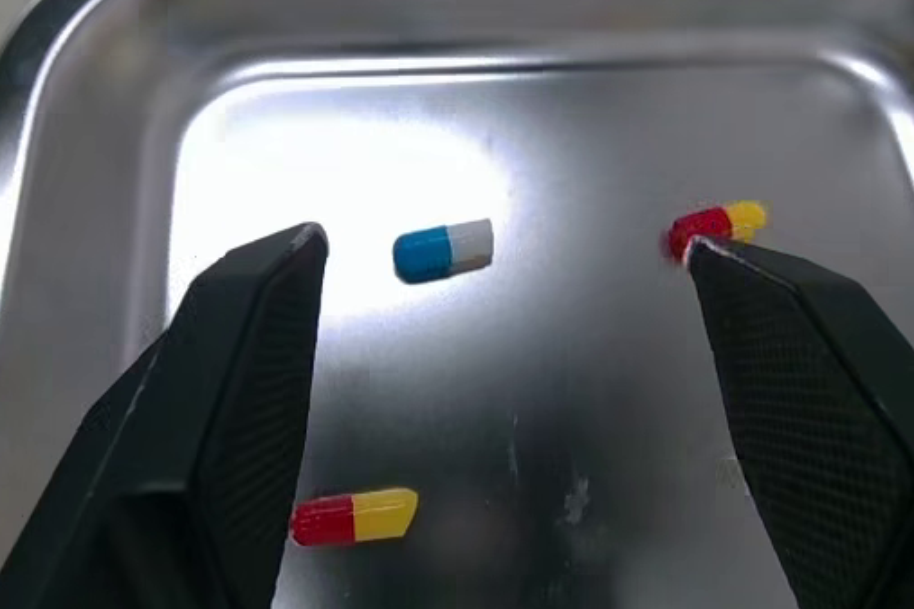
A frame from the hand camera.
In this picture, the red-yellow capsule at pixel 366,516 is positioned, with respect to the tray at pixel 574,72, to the left.
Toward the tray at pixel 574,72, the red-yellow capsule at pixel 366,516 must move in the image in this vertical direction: up.
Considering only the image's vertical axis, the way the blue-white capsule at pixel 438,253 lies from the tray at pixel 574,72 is down.
